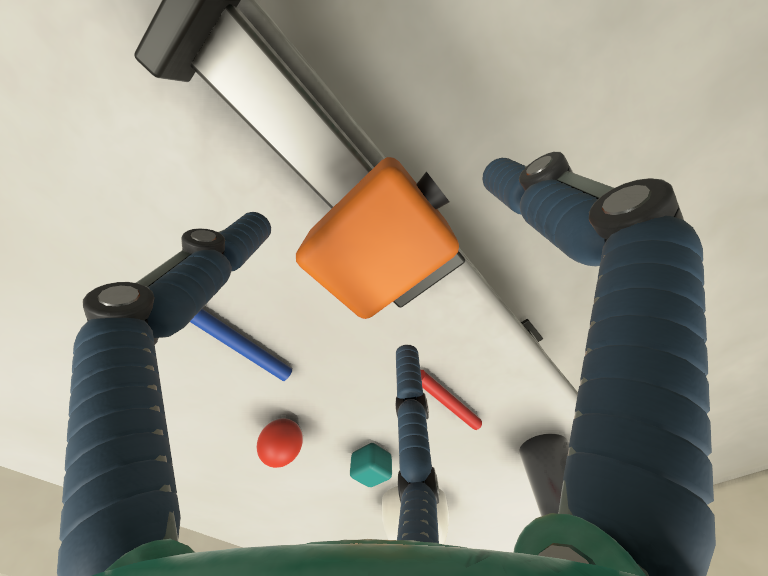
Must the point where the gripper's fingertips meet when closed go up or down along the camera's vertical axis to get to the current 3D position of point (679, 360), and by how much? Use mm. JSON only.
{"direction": "down", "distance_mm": 25}

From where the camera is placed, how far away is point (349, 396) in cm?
39.3

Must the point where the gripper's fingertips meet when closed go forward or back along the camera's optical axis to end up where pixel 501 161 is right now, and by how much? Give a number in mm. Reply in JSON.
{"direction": "back", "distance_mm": 39}

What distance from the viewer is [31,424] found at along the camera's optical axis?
1.393 ft

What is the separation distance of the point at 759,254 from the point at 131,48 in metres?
1.896

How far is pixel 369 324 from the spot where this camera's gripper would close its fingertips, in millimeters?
172

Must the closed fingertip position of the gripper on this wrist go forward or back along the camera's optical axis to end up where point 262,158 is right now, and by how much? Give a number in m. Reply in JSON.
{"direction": "forward", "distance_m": 0.072}

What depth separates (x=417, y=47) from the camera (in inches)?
31.83

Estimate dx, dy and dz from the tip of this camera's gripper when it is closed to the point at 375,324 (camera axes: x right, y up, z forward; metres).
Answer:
(-0.011, -0.056, 0.162)

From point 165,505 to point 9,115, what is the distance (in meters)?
0.345

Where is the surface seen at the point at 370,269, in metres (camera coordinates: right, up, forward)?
(-0.008, 0.011, 0.179)

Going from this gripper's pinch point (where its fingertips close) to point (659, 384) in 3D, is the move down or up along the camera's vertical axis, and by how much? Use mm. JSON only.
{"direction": "down", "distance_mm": 28}

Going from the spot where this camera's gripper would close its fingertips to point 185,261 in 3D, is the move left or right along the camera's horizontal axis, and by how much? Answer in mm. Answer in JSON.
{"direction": "left", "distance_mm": 72}

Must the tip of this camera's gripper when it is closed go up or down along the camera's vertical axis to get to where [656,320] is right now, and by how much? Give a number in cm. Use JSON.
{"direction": "down", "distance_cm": 2.0}

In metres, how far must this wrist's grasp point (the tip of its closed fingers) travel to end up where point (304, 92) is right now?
0.128

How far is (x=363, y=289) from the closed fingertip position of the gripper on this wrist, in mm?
29

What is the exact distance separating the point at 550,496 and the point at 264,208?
485 mm

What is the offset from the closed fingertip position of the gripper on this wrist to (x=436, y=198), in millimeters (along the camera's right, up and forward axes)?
(31, 39, 9)

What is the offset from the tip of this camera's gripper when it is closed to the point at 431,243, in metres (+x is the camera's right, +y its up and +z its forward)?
(0.027, 0.012, 0.004)

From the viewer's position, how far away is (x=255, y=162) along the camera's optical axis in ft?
0.786
